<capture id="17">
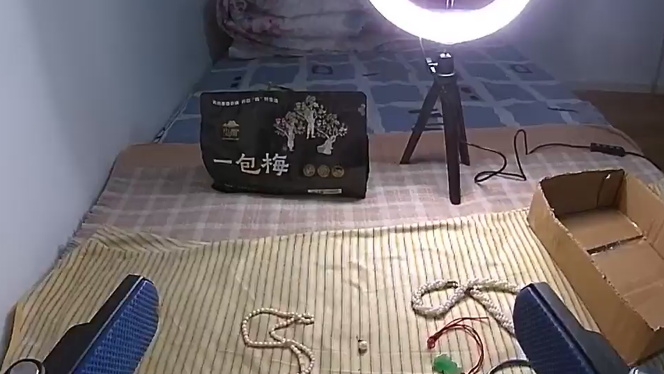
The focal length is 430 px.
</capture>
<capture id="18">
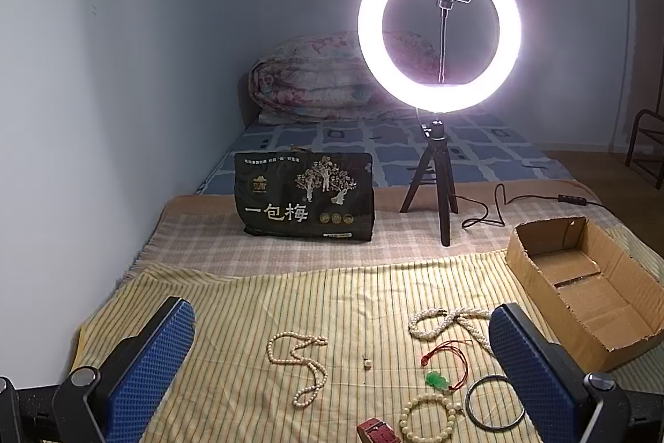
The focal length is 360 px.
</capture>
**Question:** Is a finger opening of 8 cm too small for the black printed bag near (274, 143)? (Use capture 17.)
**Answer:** Yes

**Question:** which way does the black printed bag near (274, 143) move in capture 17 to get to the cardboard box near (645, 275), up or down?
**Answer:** Down

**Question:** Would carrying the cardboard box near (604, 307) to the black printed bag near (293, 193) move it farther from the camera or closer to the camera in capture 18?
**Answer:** Farther

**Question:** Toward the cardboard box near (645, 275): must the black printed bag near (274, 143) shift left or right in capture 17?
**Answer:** Right

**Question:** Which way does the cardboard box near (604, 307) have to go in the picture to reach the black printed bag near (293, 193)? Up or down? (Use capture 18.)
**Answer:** Up

